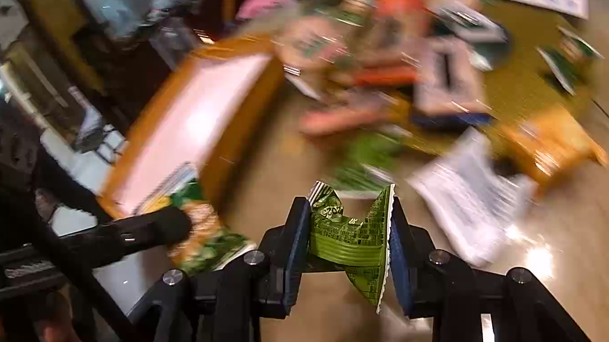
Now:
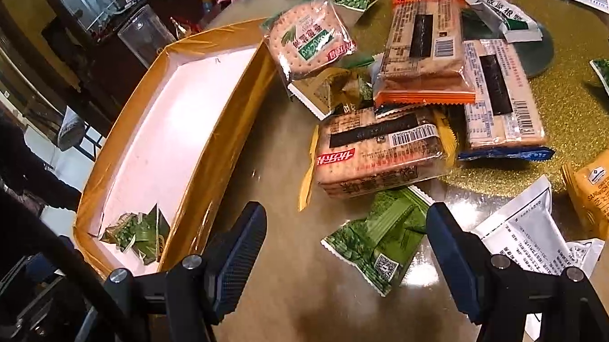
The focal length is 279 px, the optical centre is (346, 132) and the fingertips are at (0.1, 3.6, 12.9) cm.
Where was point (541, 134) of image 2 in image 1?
[478, 103]
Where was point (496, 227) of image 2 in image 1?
[435, 172]
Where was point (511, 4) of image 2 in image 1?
[477, 12]
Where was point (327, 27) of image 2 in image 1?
[329, 36]
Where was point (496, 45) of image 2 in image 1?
[453, 42]
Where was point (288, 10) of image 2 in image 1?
[299, 23]
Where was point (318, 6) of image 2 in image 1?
[322, 21]
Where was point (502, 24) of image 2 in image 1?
[463, 28]
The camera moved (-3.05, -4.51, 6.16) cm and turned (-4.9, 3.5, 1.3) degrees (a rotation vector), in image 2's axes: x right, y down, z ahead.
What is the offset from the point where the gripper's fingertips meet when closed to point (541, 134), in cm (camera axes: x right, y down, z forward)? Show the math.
In image 1: (478, 103)
Lens distortion: too large to triangulate
Depth by eye ≈ 14.9 cm
Right of the camera ≈ 12.6 cm
Down from the camera ≈ 0.1 cm
From the fingertips = (right, down, depth) - fingertips = (12.6, 0.1, 14.9) - (0.1, 3.6, 12.9) = (12.5, -3.5, 2.0) cm
Would the fingertips close on that exact spot? no
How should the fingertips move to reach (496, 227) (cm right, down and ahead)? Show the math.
In image 1: (435, 172)
Lens distortion: too large to triangulate
Depth by eye ≈ 14.5 cm
Right of the camera ≈ 9.1 cm
Down from the camera ≈ 5.8 cm
From the fingertips = (right, down, depth) - fingertips = (9.1, 5.8, 14.5) - (0.1, 3.6, 12.9) = (9.0, 2.2, 1.6) cm
Would the fingertips close on that exact spot? no
